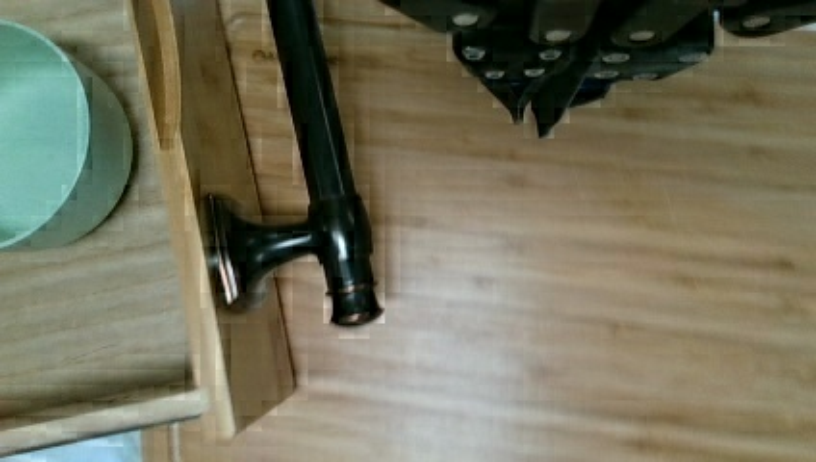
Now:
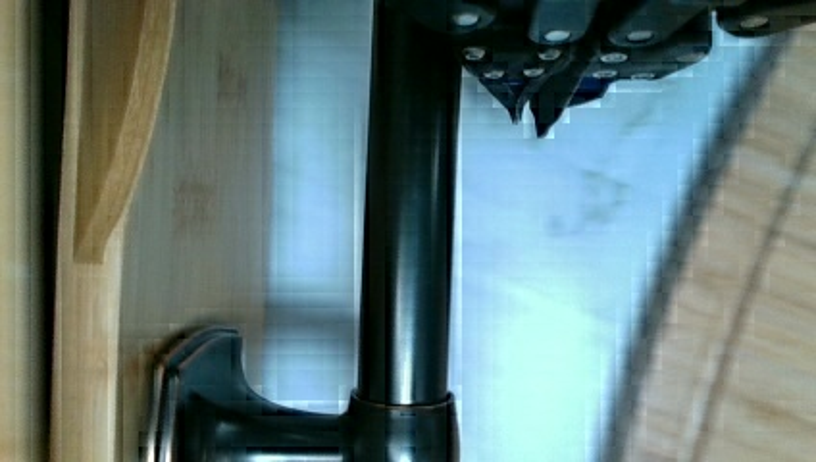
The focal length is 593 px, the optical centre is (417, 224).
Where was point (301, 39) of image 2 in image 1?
out of view
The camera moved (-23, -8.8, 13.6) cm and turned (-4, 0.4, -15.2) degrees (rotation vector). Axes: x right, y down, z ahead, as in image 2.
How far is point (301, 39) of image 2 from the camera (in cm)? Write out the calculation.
In image 1: out of view, so can't triangulate
Depth by eye ≈ 21.4 cm
